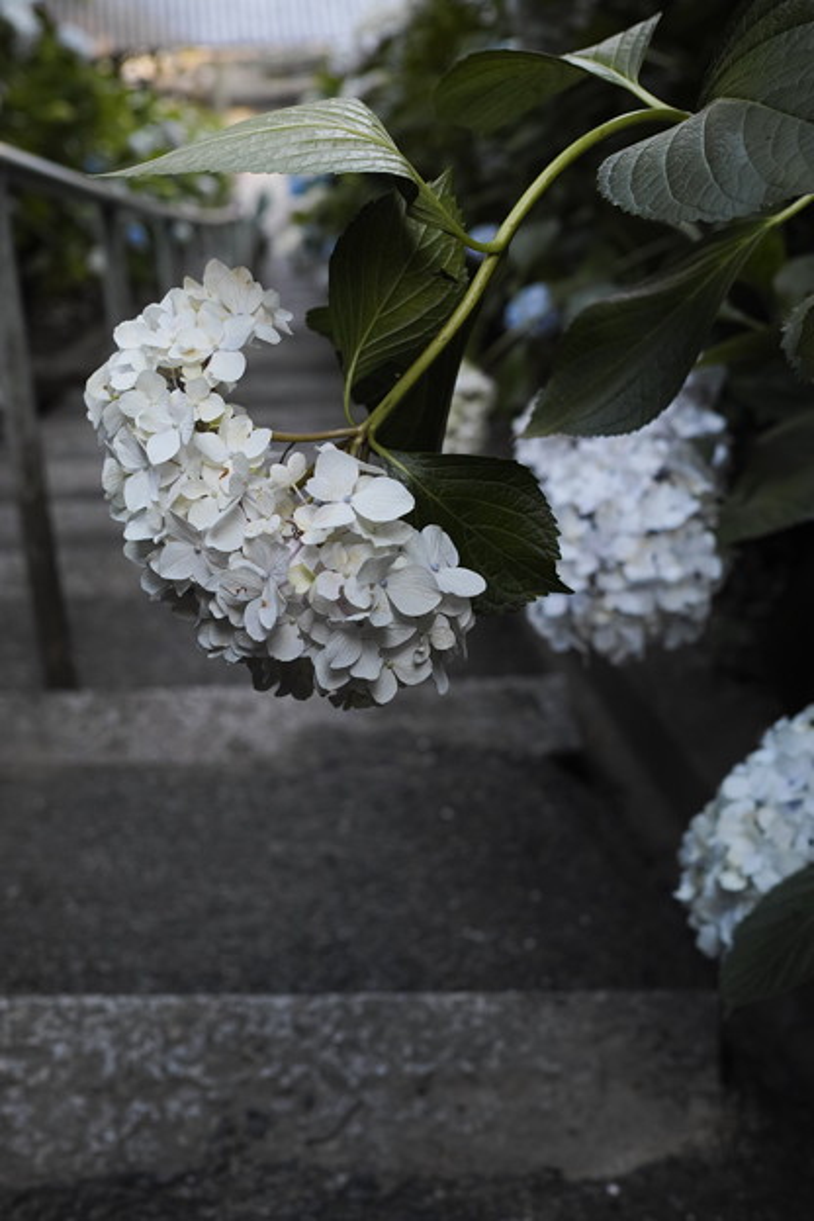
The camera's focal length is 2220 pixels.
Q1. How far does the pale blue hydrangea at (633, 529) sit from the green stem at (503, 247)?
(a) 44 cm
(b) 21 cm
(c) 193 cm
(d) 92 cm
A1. a

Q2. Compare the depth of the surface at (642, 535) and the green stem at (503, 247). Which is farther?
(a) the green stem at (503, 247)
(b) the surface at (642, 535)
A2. b

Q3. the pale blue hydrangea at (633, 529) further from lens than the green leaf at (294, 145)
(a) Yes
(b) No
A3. a

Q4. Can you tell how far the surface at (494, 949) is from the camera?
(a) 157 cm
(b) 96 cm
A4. a

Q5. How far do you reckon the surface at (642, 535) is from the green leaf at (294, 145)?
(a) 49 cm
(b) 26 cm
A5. a

